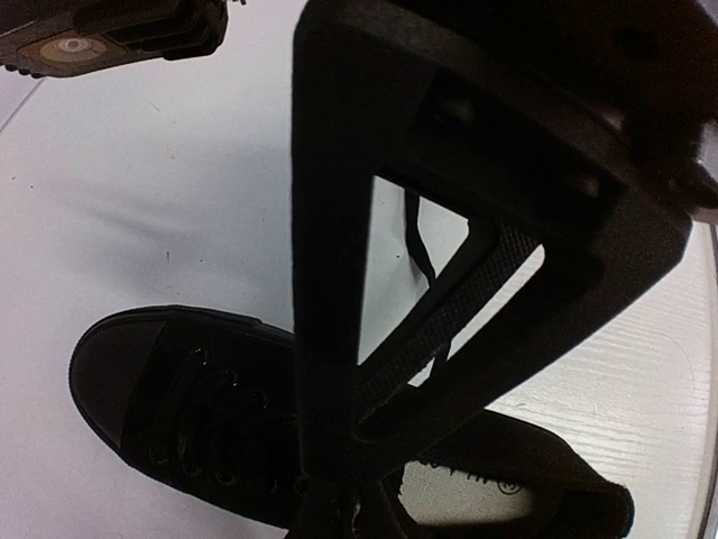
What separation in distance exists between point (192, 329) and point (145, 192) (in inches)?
5.27

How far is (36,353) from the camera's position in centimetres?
19.3

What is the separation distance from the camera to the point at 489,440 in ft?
0.41

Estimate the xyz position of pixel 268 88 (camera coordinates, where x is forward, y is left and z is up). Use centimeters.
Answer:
(27.4, 6.3, 13.6)

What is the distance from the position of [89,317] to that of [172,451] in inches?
4.99

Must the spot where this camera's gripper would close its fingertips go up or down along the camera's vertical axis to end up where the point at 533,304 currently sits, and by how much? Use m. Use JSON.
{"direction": "up", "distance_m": 0.045}

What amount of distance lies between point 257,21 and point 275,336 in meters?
0.32

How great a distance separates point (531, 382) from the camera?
0.581 feet

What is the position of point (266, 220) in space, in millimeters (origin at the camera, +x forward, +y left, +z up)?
(224, 50, 25)

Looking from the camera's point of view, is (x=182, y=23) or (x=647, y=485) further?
(x=647, y=485)

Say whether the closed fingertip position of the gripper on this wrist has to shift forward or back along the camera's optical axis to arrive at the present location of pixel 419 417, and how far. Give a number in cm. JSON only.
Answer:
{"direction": "back", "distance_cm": 2.7}

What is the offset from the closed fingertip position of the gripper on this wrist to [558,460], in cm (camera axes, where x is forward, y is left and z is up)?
(2.3, -7.9, -2.3)

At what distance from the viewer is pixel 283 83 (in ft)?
0.90

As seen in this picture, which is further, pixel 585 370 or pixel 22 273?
pixel 22 273

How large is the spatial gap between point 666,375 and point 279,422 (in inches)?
8.75

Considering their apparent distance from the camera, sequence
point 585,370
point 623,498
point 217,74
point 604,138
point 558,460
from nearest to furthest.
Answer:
point 604,138 < point 623,498 < point 558,460 < point 585,370 < point 217,74

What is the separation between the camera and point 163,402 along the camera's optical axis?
0.445 ft

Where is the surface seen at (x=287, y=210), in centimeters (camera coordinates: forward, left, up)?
(22.6, 3.7, 3.1)

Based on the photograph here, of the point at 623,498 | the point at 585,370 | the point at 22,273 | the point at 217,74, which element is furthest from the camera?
the point at 217,74

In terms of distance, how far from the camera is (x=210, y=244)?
0.22m

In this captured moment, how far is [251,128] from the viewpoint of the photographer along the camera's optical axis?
25.6cm

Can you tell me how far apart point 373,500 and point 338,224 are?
0.06 m

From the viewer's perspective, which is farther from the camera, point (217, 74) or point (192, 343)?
point (217, 74)

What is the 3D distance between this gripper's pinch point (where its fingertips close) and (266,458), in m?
0.04

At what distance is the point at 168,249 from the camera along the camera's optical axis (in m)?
0.22

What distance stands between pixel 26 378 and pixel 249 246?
0.608ft

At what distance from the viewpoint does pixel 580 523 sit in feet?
0.35
